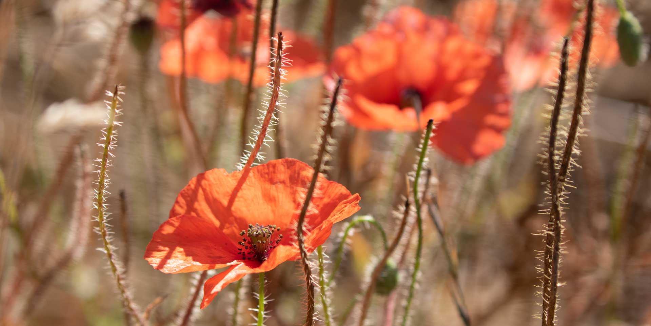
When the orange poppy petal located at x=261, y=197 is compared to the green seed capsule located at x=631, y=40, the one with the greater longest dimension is the orange poppy petal.
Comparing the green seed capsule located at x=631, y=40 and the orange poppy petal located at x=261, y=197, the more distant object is the green seed capsule.
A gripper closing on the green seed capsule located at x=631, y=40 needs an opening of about 0.9 centimetres.
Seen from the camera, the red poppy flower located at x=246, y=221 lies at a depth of 25.8 centimetres.
